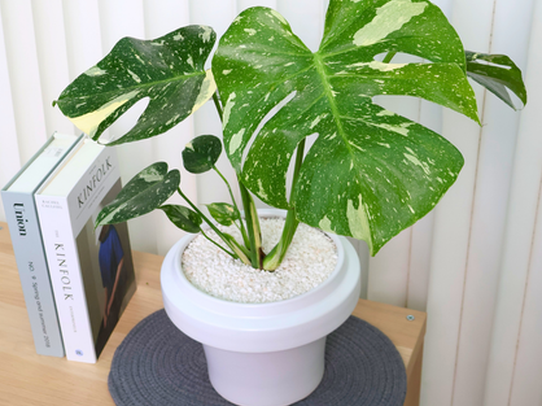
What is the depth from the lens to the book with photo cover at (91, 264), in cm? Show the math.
Edge pixels: (73, 155), (101, 351)
True size across the view ≈ 26.8 cm
Size in pixels = √((101 − 73)² + (351 − 155)²) = 198 px
Focal length ≈ 580 px
Depth = focal length × true size ÷ size in pixels = 580 × 26.8 ÷ 198 = 78.5 cm
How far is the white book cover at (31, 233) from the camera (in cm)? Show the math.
Edge pixels: (56, 133), (38, 353)
True size across the view ≈ 29.3 cm
Size in pixels = √((56 − 38)² + (353 − 133)²) = 221 px
Depth = focal length × true size ÷ size in pixels = 580 × 29.3 ÷ 221 = 76.9 cm
